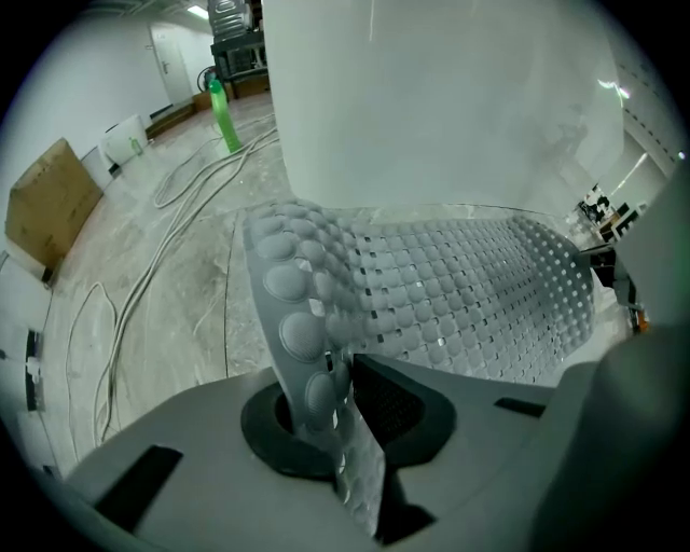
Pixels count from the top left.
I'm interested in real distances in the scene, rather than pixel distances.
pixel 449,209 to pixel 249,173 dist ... 455 millimeters
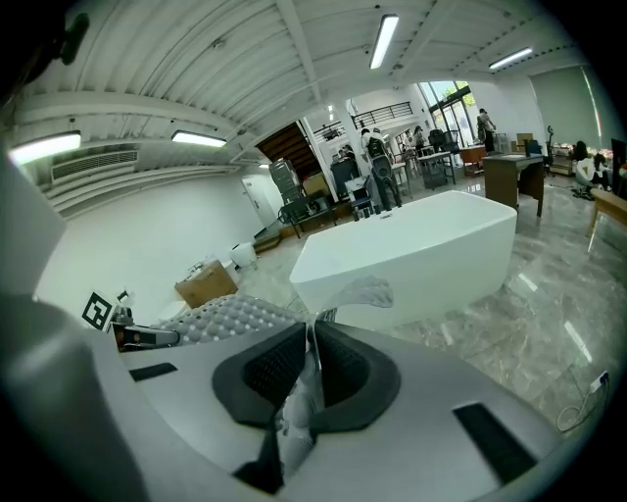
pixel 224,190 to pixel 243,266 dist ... 2203 millimeters
